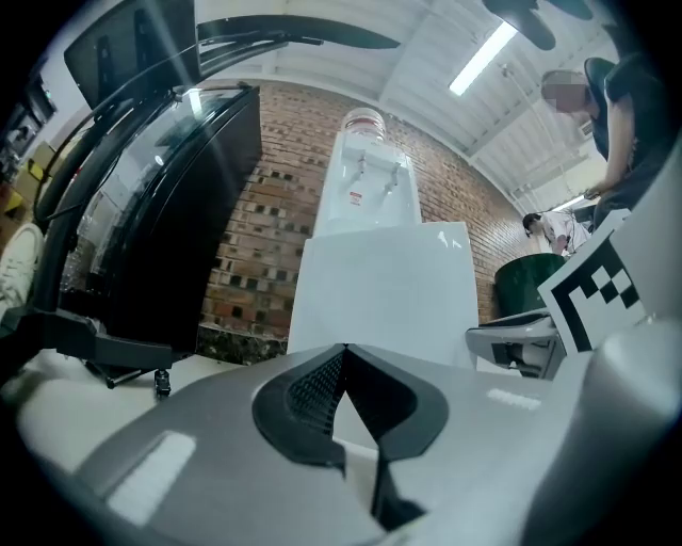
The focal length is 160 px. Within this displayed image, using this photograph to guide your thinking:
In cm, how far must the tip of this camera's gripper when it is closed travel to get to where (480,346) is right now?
15.8

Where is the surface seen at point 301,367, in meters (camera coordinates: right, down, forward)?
(-0.021, 0.050, 0.073)

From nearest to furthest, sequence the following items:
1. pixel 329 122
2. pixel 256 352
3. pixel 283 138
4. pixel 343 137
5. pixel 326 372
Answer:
1. pixel 326 372
2. pixel 343 137
3. pixel 256 352
4. pixel 283 138
5. pixel 329 122

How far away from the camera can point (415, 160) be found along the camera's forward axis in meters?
1.202

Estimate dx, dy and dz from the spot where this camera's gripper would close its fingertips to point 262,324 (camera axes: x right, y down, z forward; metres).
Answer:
(-0.329, 0.168, 0.478)

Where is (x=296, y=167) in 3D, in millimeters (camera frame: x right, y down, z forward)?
(-262, -581, 810)

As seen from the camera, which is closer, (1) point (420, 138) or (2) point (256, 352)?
(2) point (256, 352)

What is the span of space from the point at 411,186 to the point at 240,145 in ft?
2.240

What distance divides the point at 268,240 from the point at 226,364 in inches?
21.12

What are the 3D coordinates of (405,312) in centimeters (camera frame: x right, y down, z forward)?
(7.9, 5.5, 19.1)

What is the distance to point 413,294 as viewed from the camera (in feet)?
0.641

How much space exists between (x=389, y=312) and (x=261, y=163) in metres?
0.994

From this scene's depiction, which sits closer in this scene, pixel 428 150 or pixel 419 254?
pixel 419 254

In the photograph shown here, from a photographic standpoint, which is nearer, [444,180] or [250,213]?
[250,213]

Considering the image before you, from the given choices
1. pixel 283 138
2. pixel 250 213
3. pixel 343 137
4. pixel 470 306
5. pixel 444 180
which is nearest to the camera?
pixel 470 306

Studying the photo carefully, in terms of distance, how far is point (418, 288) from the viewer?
197 mm

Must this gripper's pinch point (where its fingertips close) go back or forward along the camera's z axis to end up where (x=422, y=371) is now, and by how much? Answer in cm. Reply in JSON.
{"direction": "back", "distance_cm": 4.3}

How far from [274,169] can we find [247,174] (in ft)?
0.546

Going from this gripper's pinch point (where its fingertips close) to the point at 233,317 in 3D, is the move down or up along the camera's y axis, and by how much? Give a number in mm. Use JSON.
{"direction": "down", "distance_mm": 137}

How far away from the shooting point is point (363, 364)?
0.276 ft

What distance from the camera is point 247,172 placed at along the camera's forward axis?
2.121 ft

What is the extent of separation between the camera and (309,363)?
0.257 feet

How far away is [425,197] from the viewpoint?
1.096 metres

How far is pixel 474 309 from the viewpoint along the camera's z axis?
18.3 centimetres

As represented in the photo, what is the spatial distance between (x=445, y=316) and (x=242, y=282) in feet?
2.264

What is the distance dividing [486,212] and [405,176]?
1.829 metres

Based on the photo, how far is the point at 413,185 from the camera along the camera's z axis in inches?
18.46
